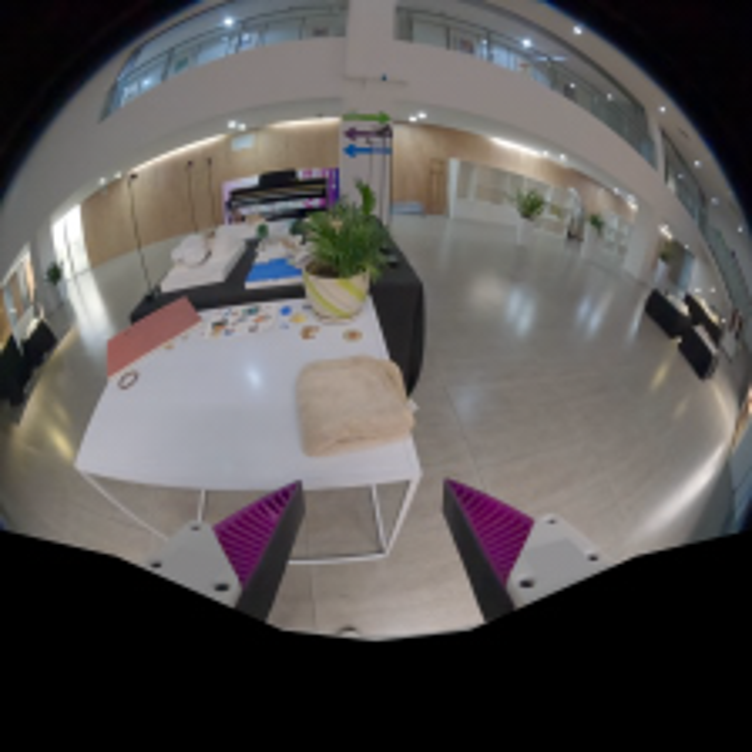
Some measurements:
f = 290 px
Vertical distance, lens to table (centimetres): 44.7
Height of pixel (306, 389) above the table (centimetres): 2.2
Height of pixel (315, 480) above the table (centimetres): 0.0
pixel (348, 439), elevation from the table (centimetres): 2.0
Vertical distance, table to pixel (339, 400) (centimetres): 2.5
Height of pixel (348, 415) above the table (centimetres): 2.5
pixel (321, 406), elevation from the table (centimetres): 2.3
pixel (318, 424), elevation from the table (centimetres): 2.4
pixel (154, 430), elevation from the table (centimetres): 0.0
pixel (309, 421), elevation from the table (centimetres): 2.4
